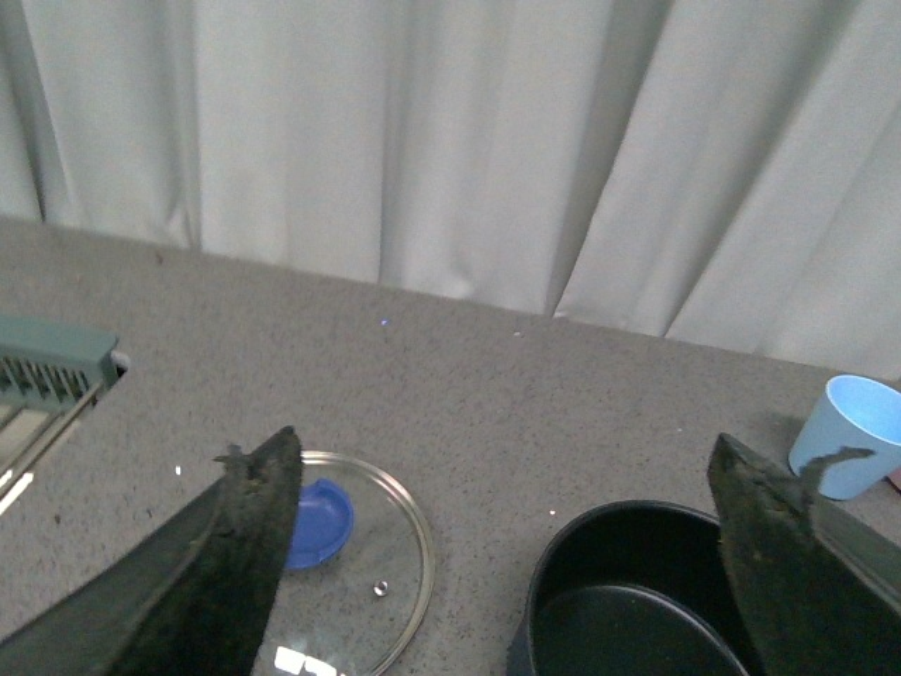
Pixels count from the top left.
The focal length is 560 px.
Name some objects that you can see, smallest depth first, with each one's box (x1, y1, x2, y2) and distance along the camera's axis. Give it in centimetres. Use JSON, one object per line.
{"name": "blue plastic bowl", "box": [286, 479, 353, 569], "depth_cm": 33.3}
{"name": "glass pot lid", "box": [253, 451, 435, 676], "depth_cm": 34.0}
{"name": "light blue cup", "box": [788, 375, 901, 500], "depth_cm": 47.0}
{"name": "white curtain", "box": [0, 0, 901, 377], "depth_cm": 51.4}

